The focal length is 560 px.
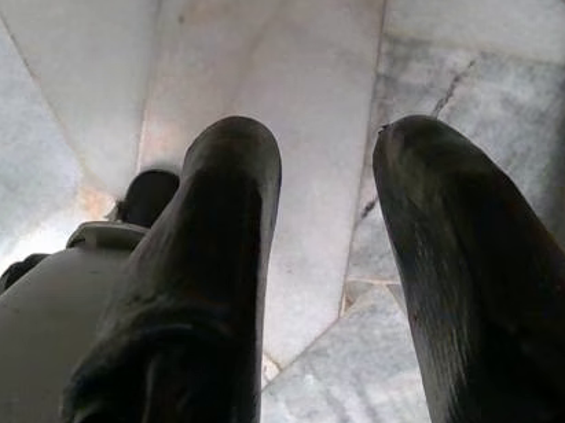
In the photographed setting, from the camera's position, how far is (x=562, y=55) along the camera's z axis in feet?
2.123

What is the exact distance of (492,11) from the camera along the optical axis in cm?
63.2

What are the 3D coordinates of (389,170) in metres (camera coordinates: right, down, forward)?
(0.018, -0.007, 0.091)

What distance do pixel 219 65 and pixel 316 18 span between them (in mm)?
121

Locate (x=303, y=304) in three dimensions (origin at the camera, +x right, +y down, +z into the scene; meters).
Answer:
(0.024, 0.111, 0.668)

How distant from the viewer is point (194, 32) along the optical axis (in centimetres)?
60.3

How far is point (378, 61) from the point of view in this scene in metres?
0.629

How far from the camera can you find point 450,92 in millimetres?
643

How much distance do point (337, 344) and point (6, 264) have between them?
0.390 m

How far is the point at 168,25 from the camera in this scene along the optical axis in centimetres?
59.9

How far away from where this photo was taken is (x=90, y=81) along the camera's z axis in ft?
1.971

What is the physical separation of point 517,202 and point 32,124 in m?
0.616

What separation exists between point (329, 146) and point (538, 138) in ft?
0.850

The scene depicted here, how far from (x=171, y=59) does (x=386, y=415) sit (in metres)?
0.503

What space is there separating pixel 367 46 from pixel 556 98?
0.242m

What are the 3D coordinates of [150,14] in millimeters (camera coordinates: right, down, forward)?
(-142, -212, 596)

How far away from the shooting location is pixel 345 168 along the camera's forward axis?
0.644 meters

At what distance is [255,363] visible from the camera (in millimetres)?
80
